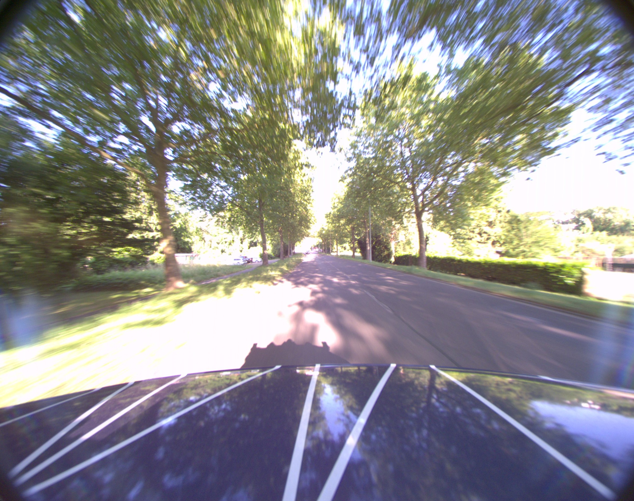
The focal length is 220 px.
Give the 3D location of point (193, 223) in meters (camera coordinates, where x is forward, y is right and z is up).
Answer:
(55.34, -30.94, 7.18)

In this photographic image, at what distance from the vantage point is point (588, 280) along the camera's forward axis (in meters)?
11.6

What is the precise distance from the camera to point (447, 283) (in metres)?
9.78

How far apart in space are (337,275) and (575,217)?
370 ft

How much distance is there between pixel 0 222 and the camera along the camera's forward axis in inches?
378

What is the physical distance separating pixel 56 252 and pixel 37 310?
345 cm

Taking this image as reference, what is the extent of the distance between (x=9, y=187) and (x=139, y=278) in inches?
412

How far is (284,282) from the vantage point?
12.7 meters

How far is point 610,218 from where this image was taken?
2767 inches

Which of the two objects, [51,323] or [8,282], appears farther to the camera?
[8,282]

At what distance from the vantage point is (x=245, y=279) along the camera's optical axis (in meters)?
12.7

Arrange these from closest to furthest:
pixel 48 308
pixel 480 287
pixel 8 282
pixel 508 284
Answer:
pixel 480 287
pixel 8 282
pixel 48 308
pixel 508 284

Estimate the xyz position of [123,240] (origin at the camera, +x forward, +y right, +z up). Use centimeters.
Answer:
(1467, -1283, 80)

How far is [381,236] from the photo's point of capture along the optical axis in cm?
4392

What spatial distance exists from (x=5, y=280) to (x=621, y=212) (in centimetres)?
12398

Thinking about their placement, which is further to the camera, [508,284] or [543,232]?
[543,232]

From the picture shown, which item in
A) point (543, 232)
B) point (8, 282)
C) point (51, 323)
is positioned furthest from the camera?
point (543, 232)

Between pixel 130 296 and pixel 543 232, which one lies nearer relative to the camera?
pixel 130 296

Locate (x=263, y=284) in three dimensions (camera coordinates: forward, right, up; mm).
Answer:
(10601, -2619, -1517)

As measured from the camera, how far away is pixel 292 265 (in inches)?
944

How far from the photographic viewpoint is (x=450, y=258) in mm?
23254

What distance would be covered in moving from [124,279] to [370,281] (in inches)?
733

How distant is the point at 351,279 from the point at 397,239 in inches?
1016
